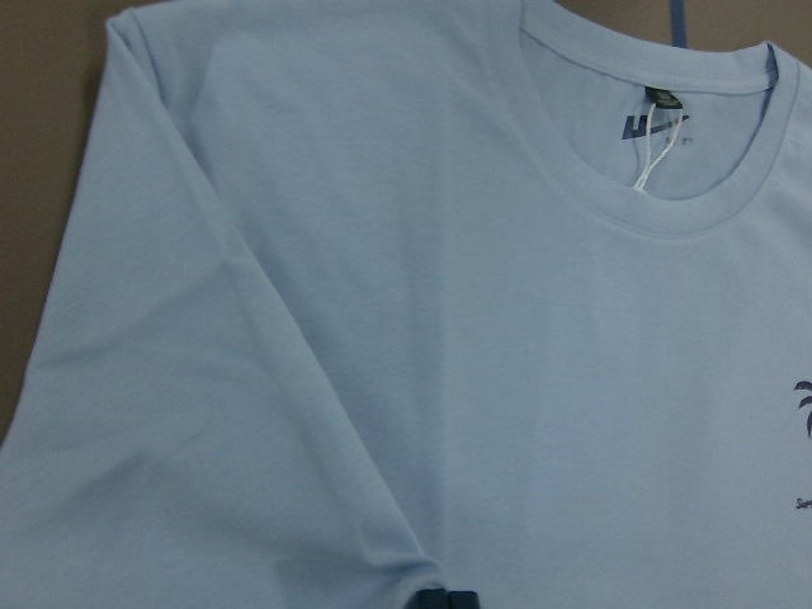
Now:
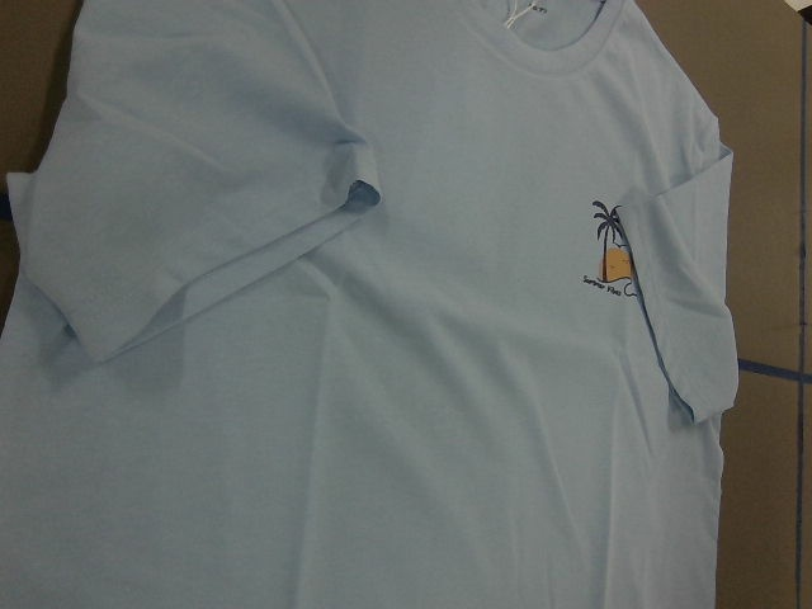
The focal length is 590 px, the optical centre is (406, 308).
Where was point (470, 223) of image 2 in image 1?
[626, 495]
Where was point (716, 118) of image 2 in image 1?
out of view
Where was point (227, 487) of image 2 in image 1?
out of view
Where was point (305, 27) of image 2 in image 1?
[359, 314]
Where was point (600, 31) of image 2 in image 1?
[771, 132]
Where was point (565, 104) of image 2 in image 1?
[736, 263]
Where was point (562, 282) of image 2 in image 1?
[768, 522]
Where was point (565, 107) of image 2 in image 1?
[737, 266]
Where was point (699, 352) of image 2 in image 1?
out of view
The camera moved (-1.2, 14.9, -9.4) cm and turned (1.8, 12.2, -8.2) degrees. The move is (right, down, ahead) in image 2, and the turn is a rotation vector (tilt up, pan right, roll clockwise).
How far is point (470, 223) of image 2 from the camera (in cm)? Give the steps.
In image 1: (626, 495)
Lens distortion: small
Corrected for the turn = (626, 495) rotated by (-1.8, -12.2, 8.2) degrees = (465, 526)
Disparity in y = 526 - 223 = 303 px
Pixels from centre = 526 - 308 = 218 px
Depth = (focal length × move down - pixels from centre × move ahead) / disparity = (590 × 14.9 - 218 × (-9.4)) / 303 = (8791 - (-2049.2)) / 303 = 10840.2 / 303 = 35.8 cm
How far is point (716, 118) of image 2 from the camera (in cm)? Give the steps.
In image 1: out of view, so can't triangulate
Estimated depth ≈ 51.8 cm
